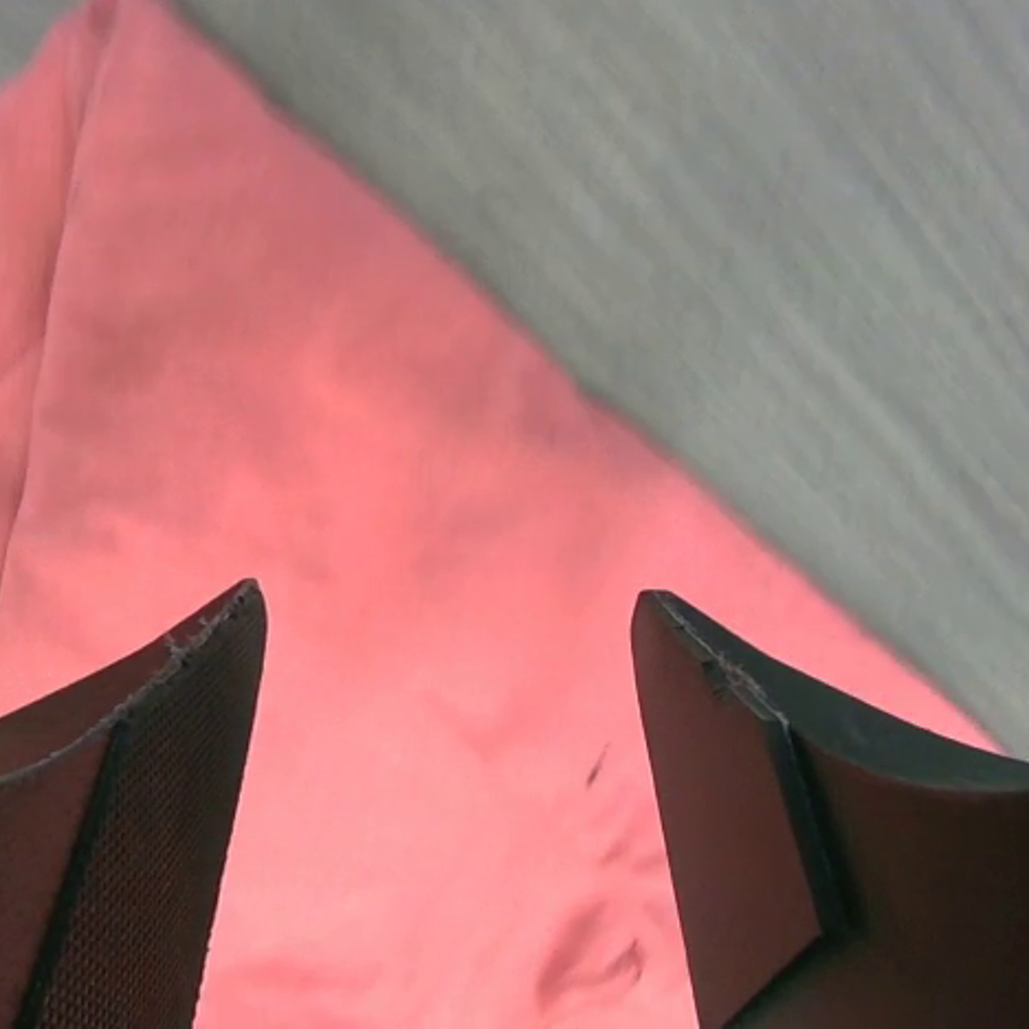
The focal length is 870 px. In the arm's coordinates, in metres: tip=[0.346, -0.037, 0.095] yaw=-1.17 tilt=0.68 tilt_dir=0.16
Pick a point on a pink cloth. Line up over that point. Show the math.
Pink cloth: pixel (225, 379)
Spot straight below the gripper: (399, 509)
Offset right in the picture ≈ -0.042 m
Offset up in the picture ≈ 0.034 m
Picture right, in the arm's axes = (cos(yaw), sin(yaw)) = (cos(-1.17), sin(-1.17)) = (0.390, -0.921)
Picture up, in the arm's axes = (-sin(yaw), cos(yaw)) = (0.921, 0.390)
Move = offset right × picture right + offset up × picture up = -0.042 × (0.390, -0.921) + 0.034 × (0.921, 0.390) = (0.015, 0.052) m
Target = tip + move = (0.346, -0.037) + (0.015, 0.052) = (0.361, 0.015) m
Distance to move = √(0.015² + 0.052²) = 0.054 m
Already lined up (within 0.02 m)? 0.054 ≥ 0.02, so no
